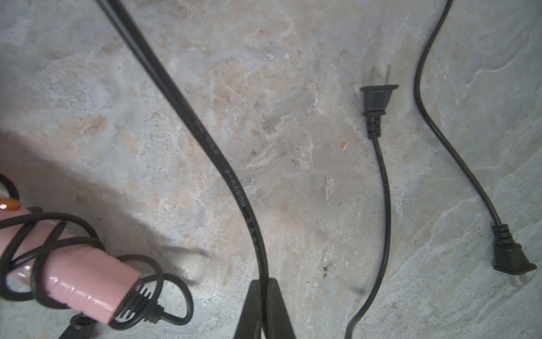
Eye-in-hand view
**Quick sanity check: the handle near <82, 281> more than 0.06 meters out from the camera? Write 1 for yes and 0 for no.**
1

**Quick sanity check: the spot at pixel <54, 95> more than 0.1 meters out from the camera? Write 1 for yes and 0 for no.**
1

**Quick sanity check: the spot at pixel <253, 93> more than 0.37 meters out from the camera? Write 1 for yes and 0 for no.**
0

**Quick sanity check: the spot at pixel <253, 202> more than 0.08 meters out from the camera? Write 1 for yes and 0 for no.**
1

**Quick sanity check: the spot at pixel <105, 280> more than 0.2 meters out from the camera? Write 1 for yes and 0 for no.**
0

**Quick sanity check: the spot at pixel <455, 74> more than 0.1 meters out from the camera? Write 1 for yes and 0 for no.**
1

